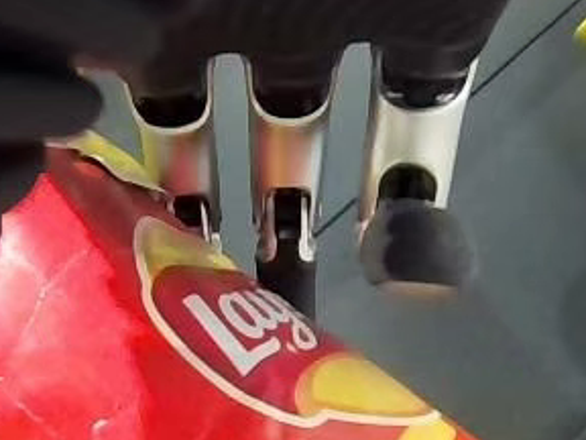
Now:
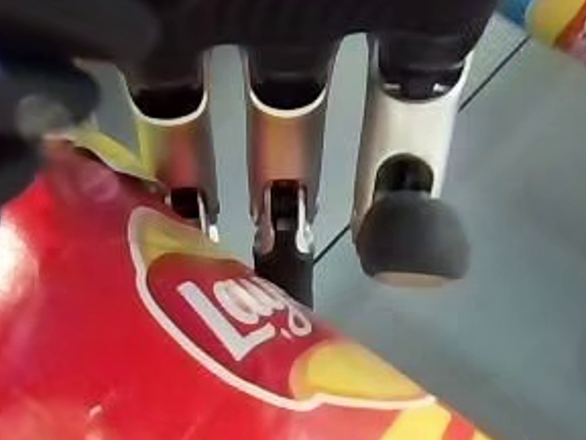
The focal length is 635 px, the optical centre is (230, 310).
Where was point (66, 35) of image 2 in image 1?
on the gripper
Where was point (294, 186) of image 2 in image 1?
on the gripper
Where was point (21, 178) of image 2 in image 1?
on the gripper
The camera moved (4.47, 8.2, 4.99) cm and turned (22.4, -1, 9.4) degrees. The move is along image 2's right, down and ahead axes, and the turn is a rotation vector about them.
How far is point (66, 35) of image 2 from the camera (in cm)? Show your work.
Match in image 1: it moves with the camera, so can't triangulate
Estimated depth ≈ 5.9 cm
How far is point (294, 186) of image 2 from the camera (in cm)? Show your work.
Match in image 1: it moves with the camera, so can't triangulate
Estimated depth ≈ 14.5 cm
